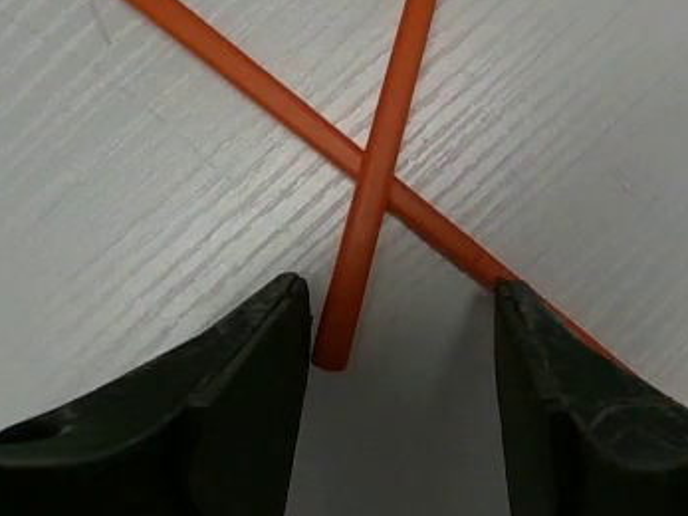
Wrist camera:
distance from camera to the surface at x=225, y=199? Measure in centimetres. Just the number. 15.9
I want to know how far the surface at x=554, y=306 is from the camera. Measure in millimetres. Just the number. 156
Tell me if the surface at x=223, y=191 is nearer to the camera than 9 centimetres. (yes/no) No.
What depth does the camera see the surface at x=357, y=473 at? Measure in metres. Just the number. 0.158
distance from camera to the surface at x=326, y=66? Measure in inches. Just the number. 6.3
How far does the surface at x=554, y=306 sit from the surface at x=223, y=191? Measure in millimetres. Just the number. 71
